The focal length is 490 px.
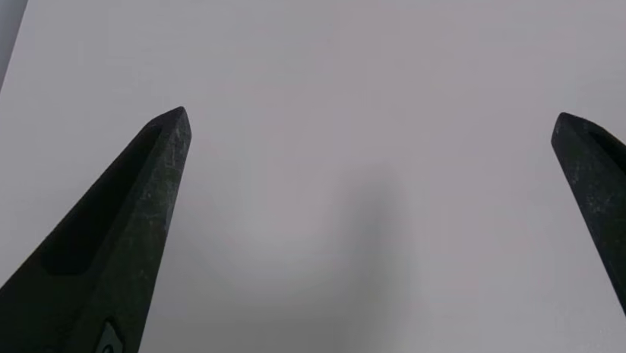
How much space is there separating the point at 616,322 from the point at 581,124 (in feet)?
0.41

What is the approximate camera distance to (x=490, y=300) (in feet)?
0.68

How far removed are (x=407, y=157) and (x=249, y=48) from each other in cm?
11.3

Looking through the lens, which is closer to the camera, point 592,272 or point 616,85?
point 592,272

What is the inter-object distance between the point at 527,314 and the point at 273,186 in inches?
5.01

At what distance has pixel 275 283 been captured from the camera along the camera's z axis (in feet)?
0.74

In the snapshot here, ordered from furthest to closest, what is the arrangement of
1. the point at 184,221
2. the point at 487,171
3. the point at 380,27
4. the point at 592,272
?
the point at 380,27, the point at 184,221, the point at 487,171, the point at 592,272

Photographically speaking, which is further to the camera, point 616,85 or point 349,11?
point 349,11

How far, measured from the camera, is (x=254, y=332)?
0.724 ft

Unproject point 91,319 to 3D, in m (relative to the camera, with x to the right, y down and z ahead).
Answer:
(-0.032, 0.021, 0.074)

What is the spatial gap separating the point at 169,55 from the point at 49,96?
77mm

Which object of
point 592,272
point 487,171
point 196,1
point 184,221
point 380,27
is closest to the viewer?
point 592,272

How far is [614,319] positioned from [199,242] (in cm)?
18.4

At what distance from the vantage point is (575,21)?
24.6 centimetres

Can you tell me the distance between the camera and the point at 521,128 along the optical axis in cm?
23.1

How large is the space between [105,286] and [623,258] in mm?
93

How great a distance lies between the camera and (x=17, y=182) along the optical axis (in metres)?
0.28

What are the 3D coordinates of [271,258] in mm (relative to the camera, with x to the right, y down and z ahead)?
(-19, 37, 232)

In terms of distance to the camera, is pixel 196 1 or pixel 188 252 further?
pixel 196 1

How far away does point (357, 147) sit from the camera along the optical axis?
24.4 cm

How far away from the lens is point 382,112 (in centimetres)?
24.8

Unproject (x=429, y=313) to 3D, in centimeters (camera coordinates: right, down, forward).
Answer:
(5.0, 5.7, 20.9)

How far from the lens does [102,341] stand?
0.253 ft
